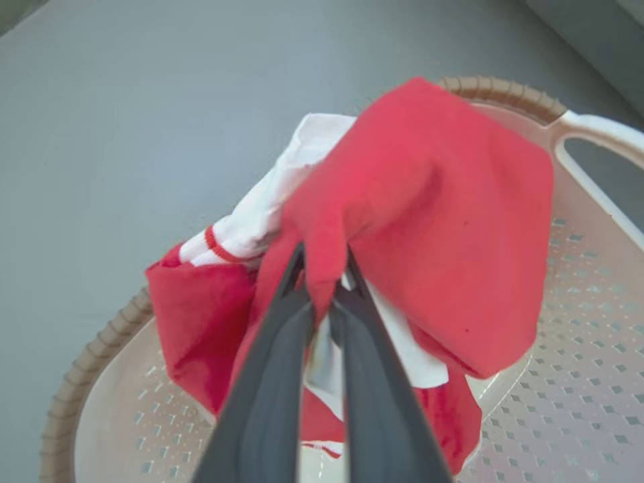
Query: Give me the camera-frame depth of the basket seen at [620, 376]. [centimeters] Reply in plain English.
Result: Relative to the camera, the basket seen at [620, 376] sits at a depth of 18.0cm.
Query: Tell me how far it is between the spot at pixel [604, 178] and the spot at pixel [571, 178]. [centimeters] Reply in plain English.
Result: Taking depth into account, the spot at pixel [604, 178] and the spot at pixel [571, 178] are 21.6cm apart.
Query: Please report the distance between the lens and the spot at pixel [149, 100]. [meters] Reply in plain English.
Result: Relative to the camera, the spot at pixel [149, 100] sits at a depth of 0.288m.
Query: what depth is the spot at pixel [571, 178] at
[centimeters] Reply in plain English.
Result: The spot at pixel [571, 178] has a depth from the camera of 15.7cm.
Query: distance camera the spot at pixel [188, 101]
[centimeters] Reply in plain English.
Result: The spot at pixel [188, 101] has a depth from the camera of 29.1cm.
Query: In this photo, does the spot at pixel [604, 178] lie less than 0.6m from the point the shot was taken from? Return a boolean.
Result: true
